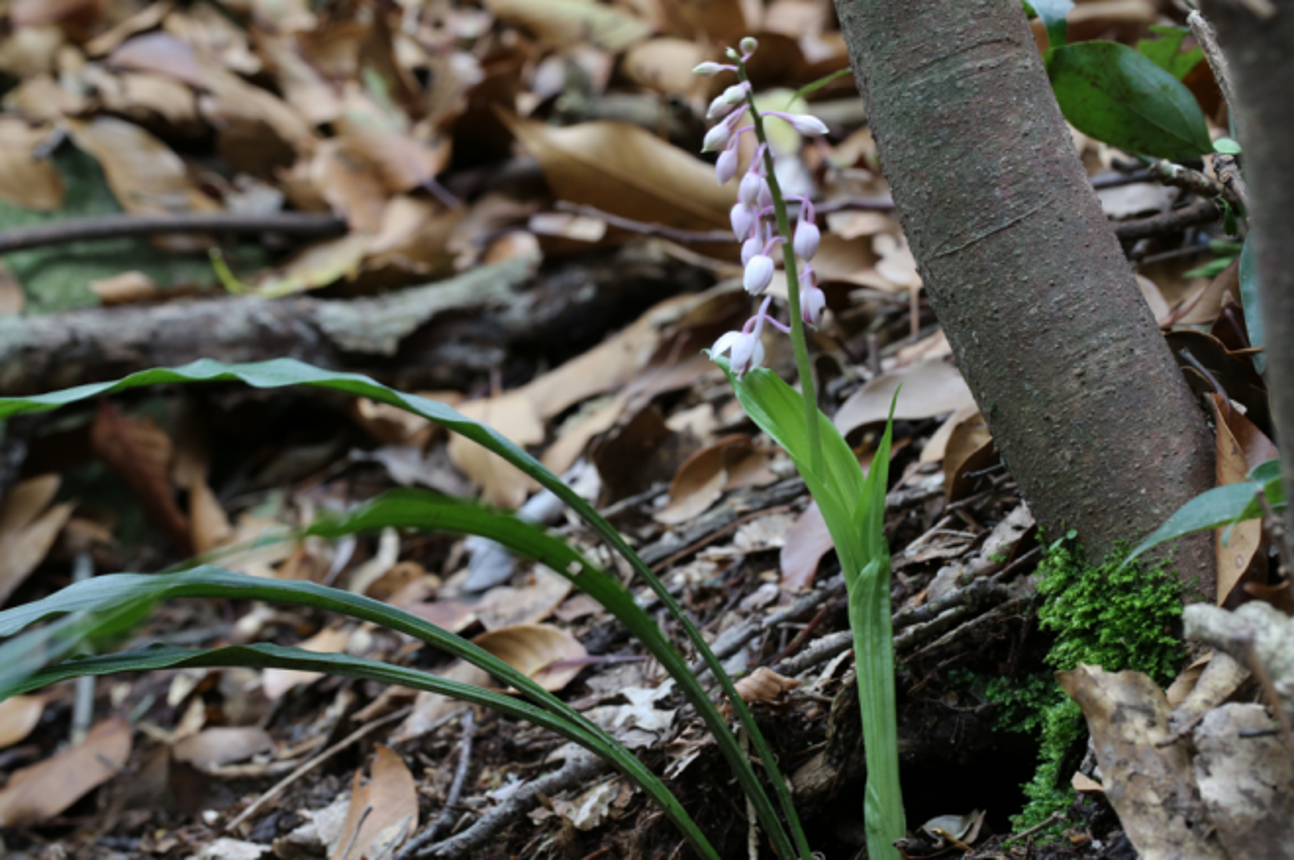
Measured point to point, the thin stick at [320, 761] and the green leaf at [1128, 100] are 392 mm apart.
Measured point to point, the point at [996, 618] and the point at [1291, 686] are 112 mm apart.
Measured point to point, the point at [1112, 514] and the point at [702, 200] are 373 mm apart.
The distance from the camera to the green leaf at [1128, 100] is 417 mm.
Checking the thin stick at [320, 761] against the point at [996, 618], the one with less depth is the point at [996, 618].
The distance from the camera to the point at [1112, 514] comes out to 344 mm.
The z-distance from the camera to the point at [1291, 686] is 271 mm.
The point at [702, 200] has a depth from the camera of 671 mm.
